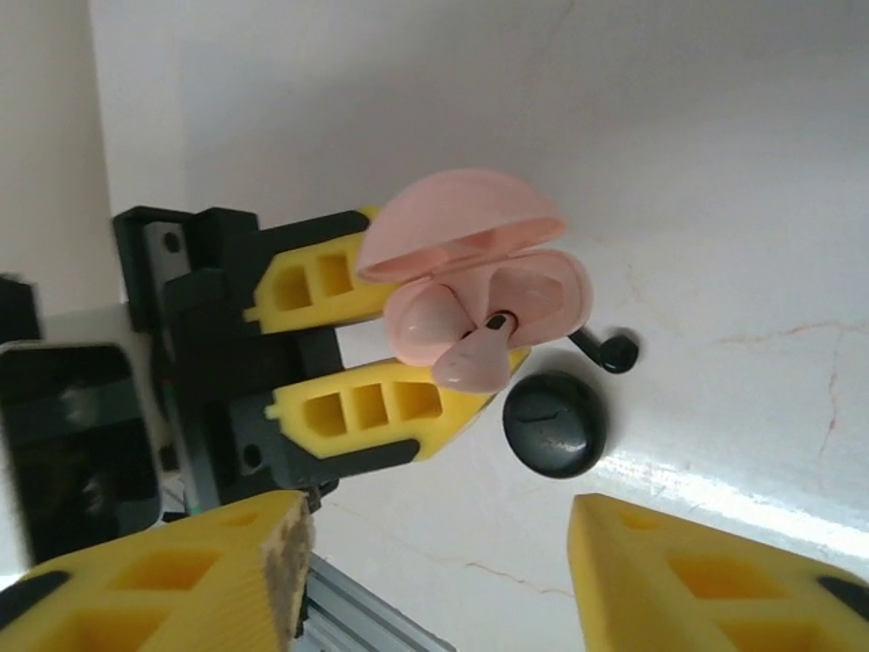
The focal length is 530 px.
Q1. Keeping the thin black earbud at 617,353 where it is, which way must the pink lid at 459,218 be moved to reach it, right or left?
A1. right

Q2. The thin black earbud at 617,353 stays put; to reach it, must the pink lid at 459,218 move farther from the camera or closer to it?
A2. farther

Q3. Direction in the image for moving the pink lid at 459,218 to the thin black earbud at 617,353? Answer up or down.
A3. down

